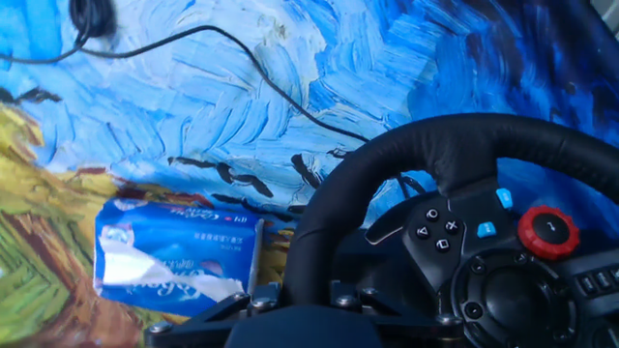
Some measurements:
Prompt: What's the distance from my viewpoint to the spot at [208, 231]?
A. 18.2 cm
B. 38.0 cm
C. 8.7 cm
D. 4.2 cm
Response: B.

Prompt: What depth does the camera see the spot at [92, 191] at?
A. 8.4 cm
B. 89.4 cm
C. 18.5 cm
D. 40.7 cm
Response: D.

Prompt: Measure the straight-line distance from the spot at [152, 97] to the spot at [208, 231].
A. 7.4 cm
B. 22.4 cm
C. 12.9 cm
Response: C.

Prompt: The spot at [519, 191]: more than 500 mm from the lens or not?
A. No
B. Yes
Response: A.

